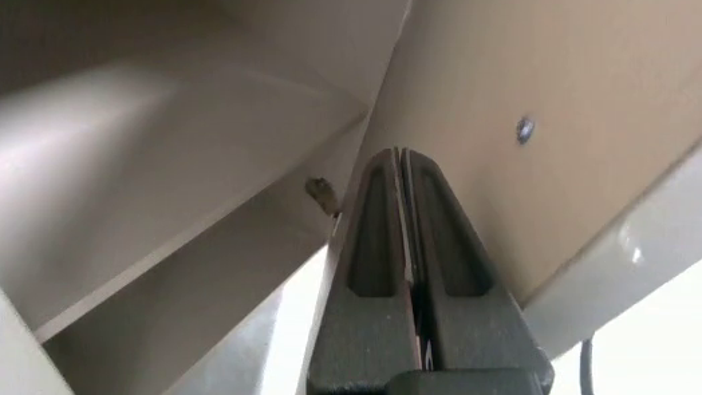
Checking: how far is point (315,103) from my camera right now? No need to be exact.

47 cm

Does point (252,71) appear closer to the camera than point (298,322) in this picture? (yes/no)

yes

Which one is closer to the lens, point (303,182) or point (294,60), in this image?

point (294,60)

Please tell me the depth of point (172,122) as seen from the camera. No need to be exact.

39 cm

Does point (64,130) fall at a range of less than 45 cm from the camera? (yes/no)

yes

